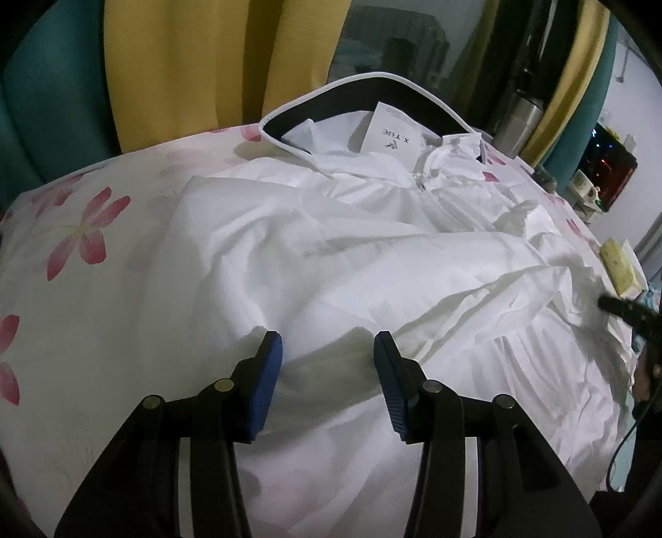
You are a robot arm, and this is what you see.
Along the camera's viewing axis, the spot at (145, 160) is 20.9 centimetres out.
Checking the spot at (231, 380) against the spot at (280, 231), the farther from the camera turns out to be the spot at (280, 231).
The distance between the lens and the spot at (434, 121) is 25.7 centimetres.
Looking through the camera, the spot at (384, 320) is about 14.1 centimetres away.
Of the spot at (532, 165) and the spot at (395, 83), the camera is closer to the spot at (395, 83).
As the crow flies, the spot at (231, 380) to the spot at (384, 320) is 9.1 centimetres.
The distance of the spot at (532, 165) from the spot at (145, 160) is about 108.8 centimetres.
